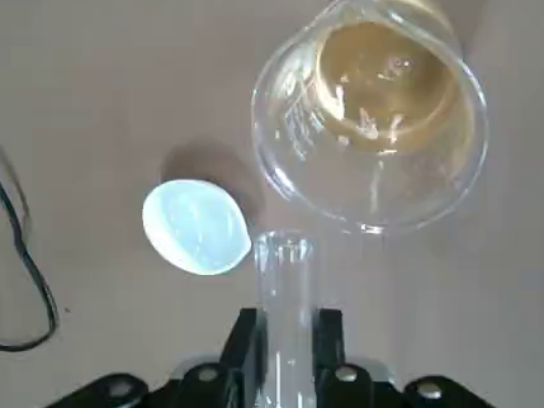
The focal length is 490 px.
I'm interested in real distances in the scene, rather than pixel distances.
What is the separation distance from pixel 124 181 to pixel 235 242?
8.7 centimetres

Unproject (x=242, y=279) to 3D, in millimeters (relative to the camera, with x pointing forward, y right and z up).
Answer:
(344, -19, -51)

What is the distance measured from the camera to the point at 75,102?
304 millimetres

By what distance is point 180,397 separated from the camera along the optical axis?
0.344ft

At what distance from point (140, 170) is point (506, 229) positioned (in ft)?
0.734

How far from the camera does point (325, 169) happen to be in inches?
7.77

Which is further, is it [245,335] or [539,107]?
[539,107]

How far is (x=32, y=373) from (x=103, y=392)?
0.434m

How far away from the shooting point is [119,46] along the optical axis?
0.276 metres

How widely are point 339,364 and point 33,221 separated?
0.318m

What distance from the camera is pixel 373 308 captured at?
1.069 feet

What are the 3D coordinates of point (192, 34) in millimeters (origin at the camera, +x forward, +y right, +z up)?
(260, -42, 90)

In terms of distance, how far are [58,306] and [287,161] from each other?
31.0 cm

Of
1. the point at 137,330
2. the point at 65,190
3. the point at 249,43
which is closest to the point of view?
the point at 249,43

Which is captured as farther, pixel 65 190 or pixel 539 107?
pixel 65 190

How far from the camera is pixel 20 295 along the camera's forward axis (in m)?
0.423

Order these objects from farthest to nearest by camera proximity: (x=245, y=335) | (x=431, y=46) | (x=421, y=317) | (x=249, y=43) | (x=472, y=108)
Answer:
(x=421, y=317)
(x=249, y=43)
(x=472, y=108)
(x=431, y=46)
(x=245, y=335)

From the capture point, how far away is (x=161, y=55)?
10.68 inches

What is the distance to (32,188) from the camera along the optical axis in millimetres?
354

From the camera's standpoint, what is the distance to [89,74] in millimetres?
291

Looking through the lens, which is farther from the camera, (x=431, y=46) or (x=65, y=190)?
(x=65, y=190)

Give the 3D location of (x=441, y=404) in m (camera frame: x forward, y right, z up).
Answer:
(0.097, 0.034, -0.040)

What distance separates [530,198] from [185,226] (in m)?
0.198
